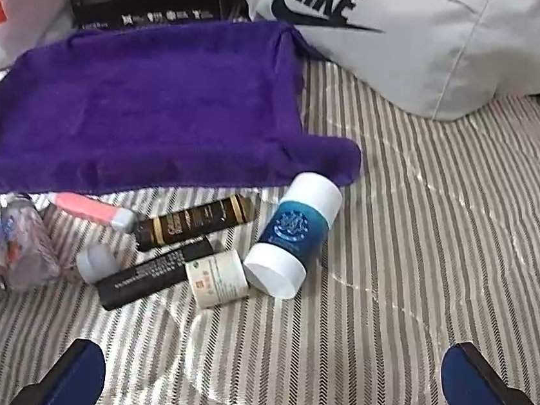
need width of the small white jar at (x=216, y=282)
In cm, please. 3.1 cm
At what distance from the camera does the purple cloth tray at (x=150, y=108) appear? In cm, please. 34.5 cm
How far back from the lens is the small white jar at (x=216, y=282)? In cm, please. 21.8 cm
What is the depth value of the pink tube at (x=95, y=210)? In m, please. 0.268 m
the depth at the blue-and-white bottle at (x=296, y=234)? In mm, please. 225 mm
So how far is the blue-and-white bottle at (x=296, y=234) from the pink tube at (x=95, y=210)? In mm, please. 150 mm
